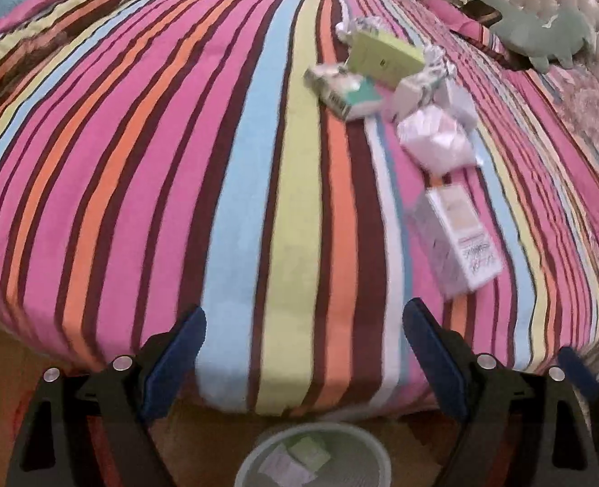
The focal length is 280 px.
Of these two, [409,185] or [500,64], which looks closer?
[409,185]

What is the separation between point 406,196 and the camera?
214mm

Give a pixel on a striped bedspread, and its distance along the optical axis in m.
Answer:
[168, 167], 0.175 m

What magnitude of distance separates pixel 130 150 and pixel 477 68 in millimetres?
776

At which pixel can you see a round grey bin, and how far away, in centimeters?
(313,475), 44.0 centimeters

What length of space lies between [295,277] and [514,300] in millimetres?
210

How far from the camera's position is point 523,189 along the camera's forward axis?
28.7 cm

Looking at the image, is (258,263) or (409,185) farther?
(409,185)

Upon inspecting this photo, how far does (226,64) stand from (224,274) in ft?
0.72

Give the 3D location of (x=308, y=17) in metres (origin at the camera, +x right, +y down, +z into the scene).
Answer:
(0.013, -0.373, 0.351)

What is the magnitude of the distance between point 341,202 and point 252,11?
37.7 cm

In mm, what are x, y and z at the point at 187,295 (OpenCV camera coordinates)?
(-65, 30, 150)

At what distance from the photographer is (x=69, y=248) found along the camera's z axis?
13.8 cm

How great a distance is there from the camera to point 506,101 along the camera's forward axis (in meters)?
0.46

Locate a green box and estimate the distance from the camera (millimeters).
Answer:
(383, 54), 258 millimeters

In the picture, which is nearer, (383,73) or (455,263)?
(455,263)

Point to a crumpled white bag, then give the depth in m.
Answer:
[435,138], 0.204 m

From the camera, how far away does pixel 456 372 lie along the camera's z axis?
2.62 inches

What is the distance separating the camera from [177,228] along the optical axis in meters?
0.16

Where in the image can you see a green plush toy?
(540, 31)

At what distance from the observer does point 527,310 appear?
0.668 ft

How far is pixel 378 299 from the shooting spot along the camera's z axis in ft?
0.57
